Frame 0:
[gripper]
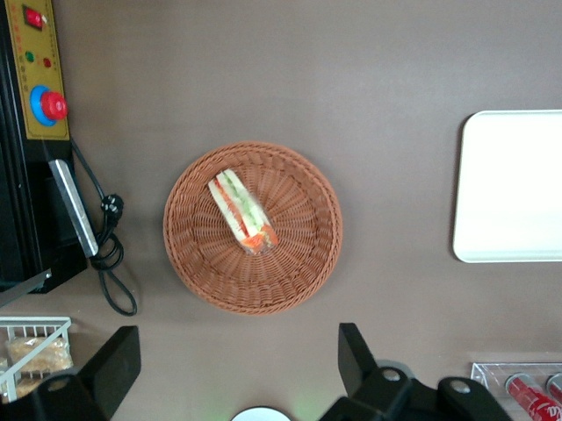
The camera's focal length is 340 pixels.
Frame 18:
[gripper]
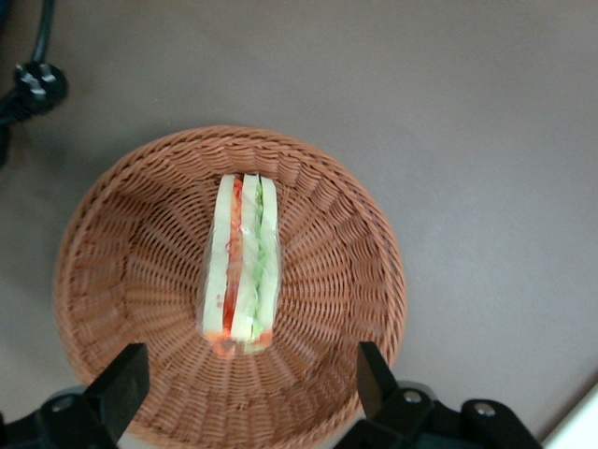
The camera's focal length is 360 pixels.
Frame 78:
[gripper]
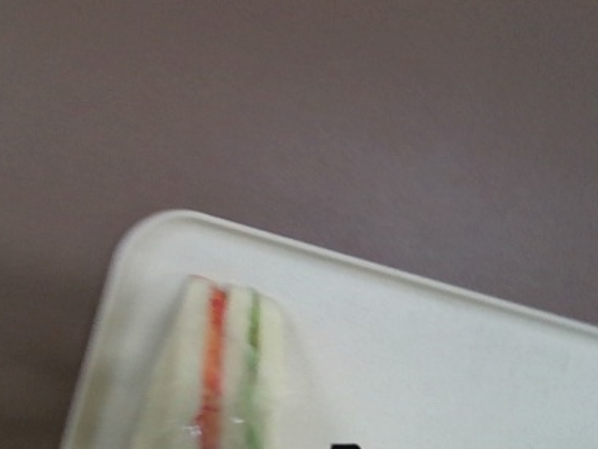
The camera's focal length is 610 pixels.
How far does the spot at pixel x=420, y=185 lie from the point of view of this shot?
approximately 31.4 cm
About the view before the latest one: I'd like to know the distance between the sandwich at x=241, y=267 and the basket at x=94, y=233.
approximately 14.3 cm
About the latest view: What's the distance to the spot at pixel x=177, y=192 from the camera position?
approximately 30.4 cm
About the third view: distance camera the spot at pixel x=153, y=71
approximately 30.7 cm
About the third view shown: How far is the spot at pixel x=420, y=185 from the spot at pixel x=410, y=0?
approximately 9.4 cm
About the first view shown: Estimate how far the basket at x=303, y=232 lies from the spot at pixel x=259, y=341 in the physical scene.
approximately 23.6 cm
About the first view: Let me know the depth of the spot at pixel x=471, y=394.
approximately 9.3 cm
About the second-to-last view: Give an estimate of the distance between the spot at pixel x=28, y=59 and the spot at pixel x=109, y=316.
approximately 24.1 cm
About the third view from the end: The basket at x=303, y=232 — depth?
approximately 60.1 cm
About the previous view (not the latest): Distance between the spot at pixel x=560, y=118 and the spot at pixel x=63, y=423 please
approximately 42.6 cm
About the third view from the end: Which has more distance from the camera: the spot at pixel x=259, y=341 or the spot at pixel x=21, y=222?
the spot at pixel x=259, y=341
